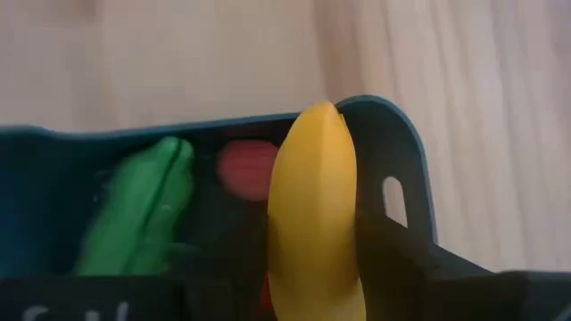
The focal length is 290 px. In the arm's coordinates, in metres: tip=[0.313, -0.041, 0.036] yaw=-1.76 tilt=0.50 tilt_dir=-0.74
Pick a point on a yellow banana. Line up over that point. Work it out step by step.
Yellow banana: at (311, 214)
Spot straight below the gripper: (310, 211)
Gap right in the picture ~ -0.006 m
Gap up in the picture ~ 0.001 m
Picture right, in the arm's axes = (cos(yaw), sin(yaw)) = (cos(-1.76), sin(-1.76)) = (-0.188, -0.982)
Picture up, in the arm's axes = (-sin(yaw), cos(yaw)) = (0.982, -0.188)
Move = gap right * picture right + gap up * picture up = -0.006 * (-0.188, -0.982) + 0.001 * (0.982, -0.188) = (0.002, 0.006) m
Goal = tip + move = (0.313, -0.041) + (0.002, 0.006) = (0.315, -0.035) m
Distance to move = sqrt(0.002**2 + 0.006**2) = 0.006 m
Lined up before moving (within 0.02 m)? 0.006 < 0.02, so yes
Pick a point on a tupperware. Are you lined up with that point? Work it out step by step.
Tupperware: at (392, 142)
Spot straight below the gripper: (310, 211)
Gap right in the picture ~ 0.041 m
Gap up in the picture ~ 0.028 m
Picture right, in the arm's axes = (cos(yaw), sin(yaw)) = (cos(-1.76), sin(-1.76)) = (-0.188, -0.982)
Picture up, in the arm's axes = (-sin(yaw), cos(yaw)) = (0.982, -0.188)
Move = gap right * picture right + gap up * picture up = 0.041 * (-0.188, -0.982) + 0.028 * (0.982, -0.188) = (0.020, -0.046) m
Goal = tip + move = (0.313, -0.041) + (0.020, -0.046) = (0.333, -0.087) m
Distance to move = sqrt(0.020**2 + (-0.046)**2) = 0.050 m
Lined up (within 0.02 m)? 0.050 >= 0.02, so no
